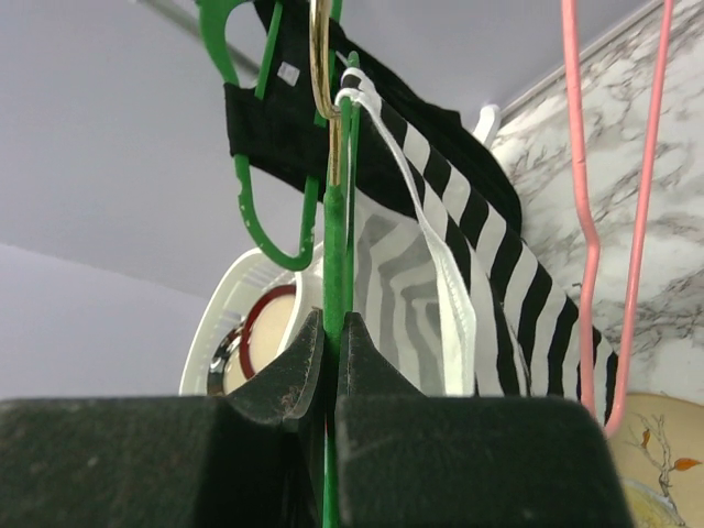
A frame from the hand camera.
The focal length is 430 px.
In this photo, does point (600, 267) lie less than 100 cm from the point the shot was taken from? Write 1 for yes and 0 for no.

1

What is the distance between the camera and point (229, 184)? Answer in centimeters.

Around 79.8 cm.

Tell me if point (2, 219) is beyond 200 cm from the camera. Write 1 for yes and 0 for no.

0

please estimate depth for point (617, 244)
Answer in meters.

Its depth is about 0.507 m.

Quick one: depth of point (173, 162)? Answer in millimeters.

742 mm.

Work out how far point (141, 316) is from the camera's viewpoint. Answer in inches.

38.4 in from the camera.

